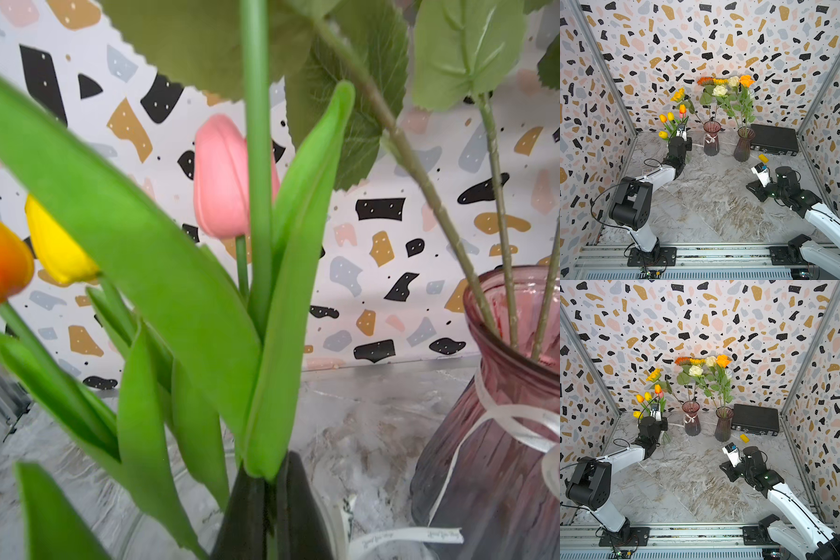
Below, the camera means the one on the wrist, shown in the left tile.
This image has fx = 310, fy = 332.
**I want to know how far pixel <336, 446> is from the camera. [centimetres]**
Approx. 33.6cm

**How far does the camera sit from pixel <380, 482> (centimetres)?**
Approx. 30.2cm

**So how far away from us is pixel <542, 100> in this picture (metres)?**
Approx. 0.304m

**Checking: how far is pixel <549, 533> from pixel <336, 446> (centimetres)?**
Approx. 19.0cm

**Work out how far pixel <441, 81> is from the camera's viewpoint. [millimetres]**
Approx. 175mm

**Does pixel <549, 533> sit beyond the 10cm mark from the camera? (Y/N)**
Y

